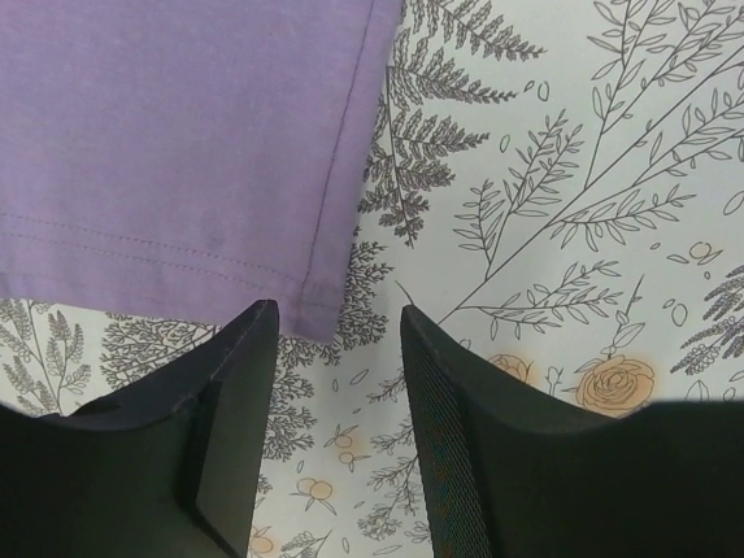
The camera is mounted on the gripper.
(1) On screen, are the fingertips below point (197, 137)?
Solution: Yes.
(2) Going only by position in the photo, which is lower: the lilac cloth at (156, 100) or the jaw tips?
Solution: In the photo, the jaw tips appear lower than the lilac cloth at (156, 100).
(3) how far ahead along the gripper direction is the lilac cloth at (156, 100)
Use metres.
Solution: The lilac cloth at (156, 100): 0.044 m.
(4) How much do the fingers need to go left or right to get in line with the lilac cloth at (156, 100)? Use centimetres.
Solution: 5.1 cm left, more or less.
